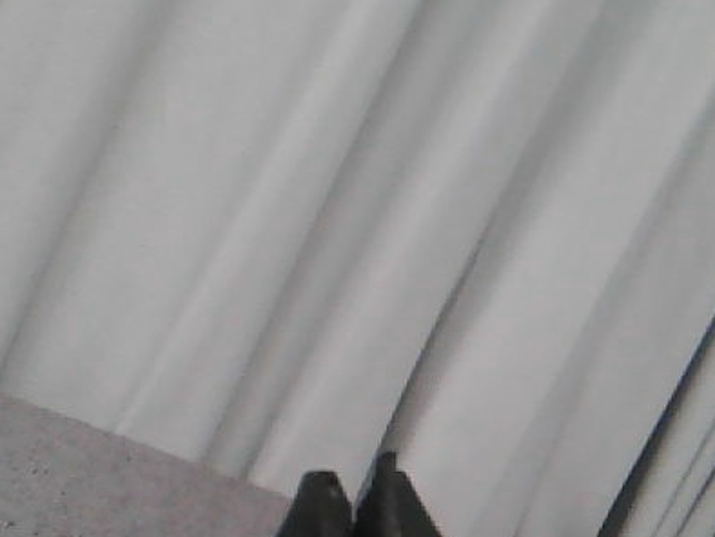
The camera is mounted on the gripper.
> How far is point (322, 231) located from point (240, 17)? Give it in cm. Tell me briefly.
The segment joining point (322, 231) and point (240, 17) has a length of 16.4 cm.
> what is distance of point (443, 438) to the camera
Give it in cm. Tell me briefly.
Point (443, 438) is at a depth of 71.9 cm.
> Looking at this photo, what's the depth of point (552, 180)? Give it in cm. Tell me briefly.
Point (552, 180) is at a depth of 69.2 cm.
